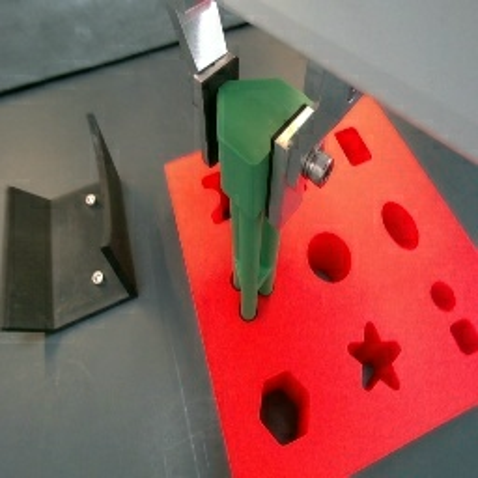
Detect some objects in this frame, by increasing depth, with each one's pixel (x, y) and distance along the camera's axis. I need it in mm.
- red shape sorting board: [365, 342]; 222 mm
- black angled bracket: [68, 256]; 289 mm

